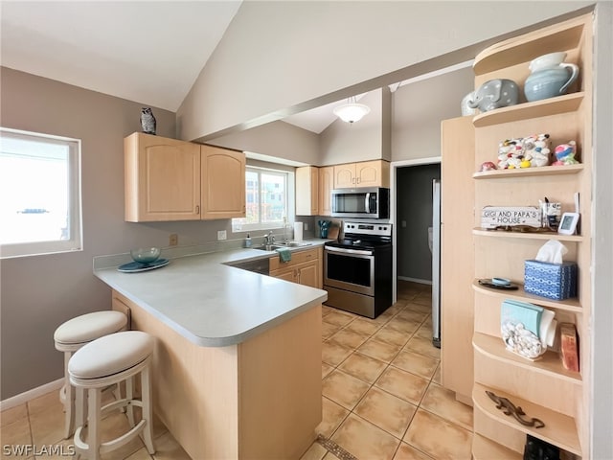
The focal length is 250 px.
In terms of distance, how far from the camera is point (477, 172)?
1323 mm

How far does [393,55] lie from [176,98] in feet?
7.31

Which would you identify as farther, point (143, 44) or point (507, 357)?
point (143, 44)

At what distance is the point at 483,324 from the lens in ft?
4.66

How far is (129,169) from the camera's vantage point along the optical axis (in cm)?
224

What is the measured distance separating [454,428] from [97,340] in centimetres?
225

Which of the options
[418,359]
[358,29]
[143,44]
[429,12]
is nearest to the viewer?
[429,12]

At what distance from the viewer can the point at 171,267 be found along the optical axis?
7.36ft

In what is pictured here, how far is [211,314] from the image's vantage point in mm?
1237

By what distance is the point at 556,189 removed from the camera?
1.18 meters

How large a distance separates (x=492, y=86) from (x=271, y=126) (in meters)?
2.72

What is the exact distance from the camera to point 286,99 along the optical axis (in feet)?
5.48

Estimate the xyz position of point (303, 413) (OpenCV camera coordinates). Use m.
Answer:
(-0.02, 1.06, 1.44)

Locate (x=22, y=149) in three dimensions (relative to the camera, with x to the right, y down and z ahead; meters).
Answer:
(-2.16, -0.61, 1.89)

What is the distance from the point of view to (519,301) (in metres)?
1.23

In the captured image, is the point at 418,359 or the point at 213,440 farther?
the point at 418,359

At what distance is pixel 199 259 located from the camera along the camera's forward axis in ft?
8.65

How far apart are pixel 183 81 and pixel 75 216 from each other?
155 centimetres

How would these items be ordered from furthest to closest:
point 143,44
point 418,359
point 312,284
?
point 312,284, point 418,359, point 143,44

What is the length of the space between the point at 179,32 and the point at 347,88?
5.36 feet

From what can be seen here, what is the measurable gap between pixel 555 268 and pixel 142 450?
241 cm

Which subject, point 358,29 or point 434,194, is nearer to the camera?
point 358,29

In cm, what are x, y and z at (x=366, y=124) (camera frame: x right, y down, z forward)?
(86, -151, 356)
